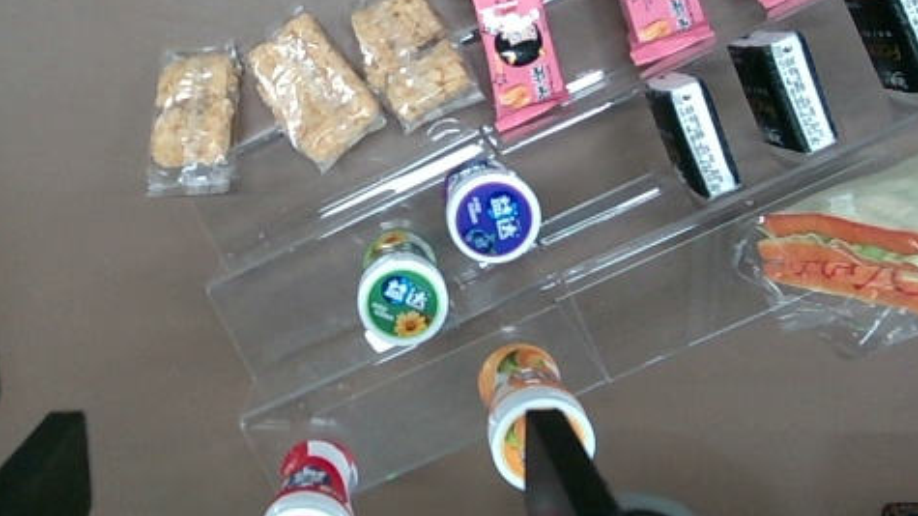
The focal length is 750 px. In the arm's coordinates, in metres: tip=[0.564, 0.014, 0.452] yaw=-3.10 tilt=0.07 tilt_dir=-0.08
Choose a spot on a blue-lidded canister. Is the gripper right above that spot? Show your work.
Blue-lidded canister: at (493, 217)
Spot straight below the gripper: (387, 159)
Offset right in the picture ≈ 0.067 m
Offset up in the picture ≈ -0.016 m
Picture right, in the arm's axes = (cos(yaw), sin(yaw)) = (cos(-3.10), sin(-3.10)) = (-0.999, -0.042)
Picture up, in the arm's axes = (-sin(yaw), cos(yaw)) = (0.042, -0.999)
Move = offset right * picture right + offset up * picture up = 0.067 * (-0.999, -0.042) + (-0.016) * (0.042, -0.999) = (-0.068, 0.013) m
Target = tip + move = (0.564, 0.014) + (-0.068, 0.013) = (0.496, 0.027) m
Distance to move = sqrt((-0.068)^2 + 0.013^2) = 0.069 m
Lined up (within 0.02 m)? 0.069 >= 0.02, so no
